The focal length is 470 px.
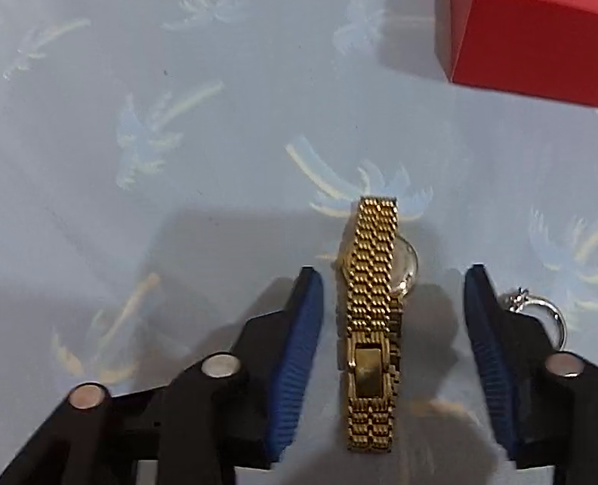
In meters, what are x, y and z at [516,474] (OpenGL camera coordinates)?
(0.056, -0.069, -0.110)

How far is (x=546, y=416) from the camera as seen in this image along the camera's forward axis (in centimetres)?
6.9

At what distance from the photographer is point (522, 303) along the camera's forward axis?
0.129m

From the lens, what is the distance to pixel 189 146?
0.164 meters

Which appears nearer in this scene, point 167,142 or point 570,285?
point 570,285

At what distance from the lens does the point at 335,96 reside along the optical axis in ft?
0.559

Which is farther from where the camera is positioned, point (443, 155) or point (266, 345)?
point (443, 155)

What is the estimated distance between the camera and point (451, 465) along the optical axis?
0.113 meters

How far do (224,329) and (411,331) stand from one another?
0.054 m

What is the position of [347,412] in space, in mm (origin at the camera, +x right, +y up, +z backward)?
(11, -47, -120)

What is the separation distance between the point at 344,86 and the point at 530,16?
75 millimetres

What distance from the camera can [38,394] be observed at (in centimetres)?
12.9

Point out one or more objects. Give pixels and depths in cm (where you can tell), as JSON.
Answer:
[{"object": "gold watch", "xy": [371, 314], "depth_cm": 12.5}, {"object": "silver ring", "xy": [540, 308]}]

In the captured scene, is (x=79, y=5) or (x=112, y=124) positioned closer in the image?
(x=112, y=124)

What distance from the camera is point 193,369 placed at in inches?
3.36

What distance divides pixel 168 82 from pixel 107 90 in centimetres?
2.9

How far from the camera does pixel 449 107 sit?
0.543 feet

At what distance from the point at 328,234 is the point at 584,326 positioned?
8.7 cm
